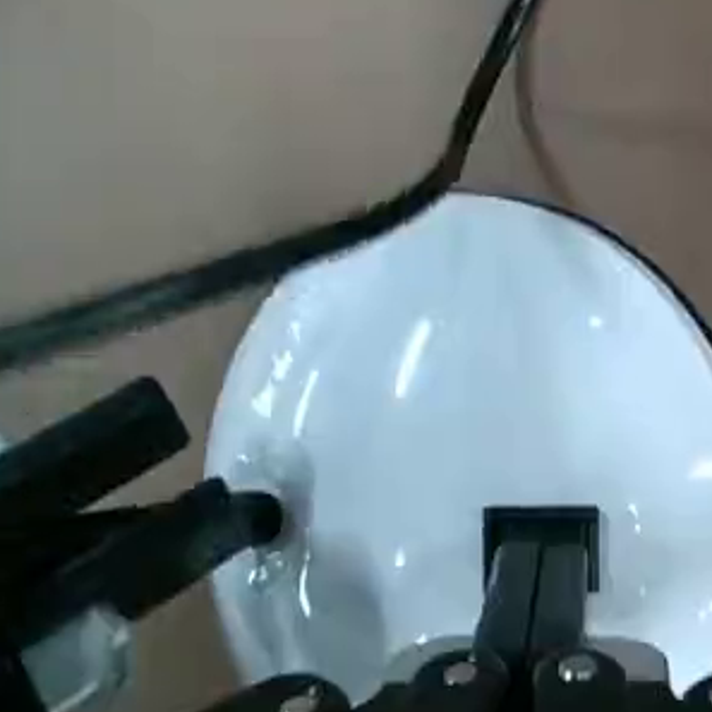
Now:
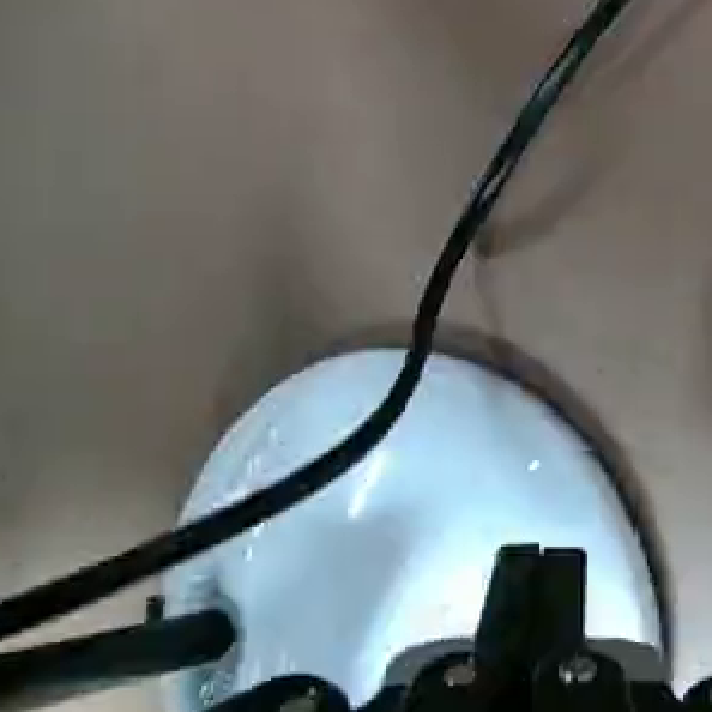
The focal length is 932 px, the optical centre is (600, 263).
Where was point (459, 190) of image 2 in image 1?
[487, 12]
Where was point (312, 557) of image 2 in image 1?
[359, 426]
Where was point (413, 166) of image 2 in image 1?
out of view
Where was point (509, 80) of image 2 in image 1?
out of view
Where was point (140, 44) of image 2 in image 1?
out of view
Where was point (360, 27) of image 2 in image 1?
out of view
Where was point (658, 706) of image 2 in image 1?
on the gripper
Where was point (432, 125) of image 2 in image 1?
out of view
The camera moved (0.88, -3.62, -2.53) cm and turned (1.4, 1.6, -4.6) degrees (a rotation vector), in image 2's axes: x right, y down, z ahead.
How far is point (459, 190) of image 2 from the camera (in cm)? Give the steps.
Same point in image 1: (487, 12)
Lens distortion: small
Without the rotation = (487, 12) rotated by (-1.4, -1.6, 4.6) degrees = (481, 26)
Shift in y = 26 - 190 = -164 px
Pixels from centre = 26 - 263 = -237 px
Depth = (focal length * move down - pixels from centre * move ahead) / shift = (932 * (-3.62) - (-237) * (-2.53)) / (-164) = (-3373.84 - 599.61) / (-164) = -3973.45 / (-164) = 24.2 cm
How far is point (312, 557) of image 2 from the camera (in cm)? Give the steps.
Same point in image 1: (359, 426)
Lens distortion: small
Without the rotation = (359, 426) rotated by (-1.4, -1.6, 4.6) degrees = (317, 430)
Shift in y = 430 - 557 = -127 px
Pixels from centre = 430 - 263 = 167 px
Depth = (focal length * move down - pixels from centre * move ahead) / shift = (932 * (-3.62) - 167 * (-2.53)) / (-127) = (-3373.84 - (-422.51)) / (-127) = -2951.33 / (-127) = 23.2 cm
